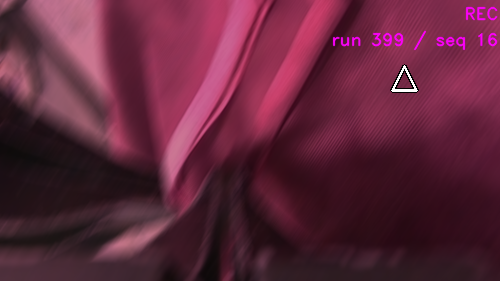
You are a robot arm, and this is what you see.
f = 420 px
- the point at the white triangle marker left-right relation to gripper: right
